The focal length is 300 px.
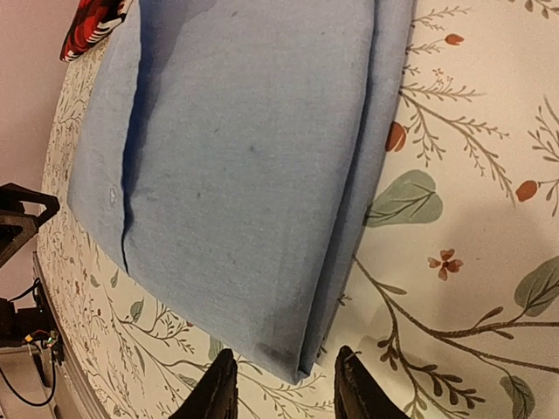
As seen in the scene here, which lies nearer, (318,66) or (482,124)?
(482,124)

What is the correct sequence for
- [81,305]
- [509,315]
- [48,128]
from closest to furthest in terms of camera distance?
[509,315], [81,305], [48,128]

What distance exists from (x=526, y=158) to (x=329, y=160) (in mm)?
69

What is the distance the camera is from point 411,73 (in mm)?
98

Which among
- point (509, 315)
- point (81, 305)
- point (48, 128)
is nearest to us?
point (509, 315)

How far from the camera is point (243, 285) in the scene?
117 mm

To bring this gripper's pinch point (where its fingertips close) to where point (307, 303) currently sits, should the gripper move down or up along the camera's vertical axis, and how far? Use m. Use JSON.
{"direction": "up", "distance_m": 0.018}

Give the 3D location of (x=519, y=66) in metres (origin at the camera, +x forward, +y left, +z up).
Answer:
(0.073, -0.084, 0.050)

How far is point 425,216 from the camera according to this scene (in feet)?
0.310

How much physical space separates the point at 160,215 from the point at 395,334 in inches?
4.89

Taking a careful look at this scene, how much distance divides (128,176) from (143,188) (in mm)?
19

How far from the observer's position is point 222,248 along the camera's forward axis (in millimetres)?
124

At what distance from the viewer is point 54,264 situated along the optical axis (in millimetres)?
390

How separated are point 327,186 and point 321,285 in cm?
3.7

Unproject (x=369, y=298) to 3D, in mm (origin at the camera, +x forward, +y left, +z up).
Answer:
(105, -33, -34)

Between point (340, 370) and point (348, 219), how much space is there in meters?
0.052

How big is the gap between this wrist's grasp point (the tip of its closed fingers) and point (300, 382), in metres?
0.038

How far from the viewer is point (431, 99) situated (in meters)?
0.094

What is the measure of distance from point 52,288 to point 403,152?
568 mm

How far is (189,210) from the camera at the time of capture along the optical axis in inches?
5.36

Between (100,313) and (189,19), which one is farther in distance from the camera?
(100,313)

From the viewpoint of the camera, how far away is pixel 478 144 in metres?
0.084

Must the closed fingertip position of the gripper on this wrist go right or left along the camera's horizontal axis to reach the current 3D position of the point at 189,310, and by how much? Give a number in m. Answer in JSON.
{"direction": "left", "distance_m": 0.046}

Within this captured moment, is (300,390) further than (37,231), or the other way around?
(37,231)

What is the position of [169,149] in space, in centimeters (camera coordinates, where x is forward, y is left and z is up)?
(14.7, 5.9, 3.0)

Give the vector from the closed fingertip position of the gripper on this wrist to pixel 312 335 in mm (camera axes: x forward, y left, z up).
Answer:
(17, -11, 2)

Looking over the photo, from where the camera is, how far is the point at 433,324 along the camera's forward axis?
0.295 feet
